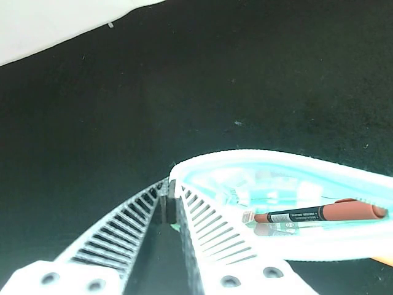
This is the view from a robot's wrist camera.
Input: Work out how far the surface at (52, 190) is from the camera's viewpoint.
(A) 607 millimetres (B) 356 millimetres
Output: (B)
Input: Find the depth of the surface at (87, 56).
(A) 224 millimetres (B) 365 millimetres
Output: (B)
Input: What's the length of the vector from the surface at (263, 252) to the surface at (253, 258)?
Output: 4 millimetres
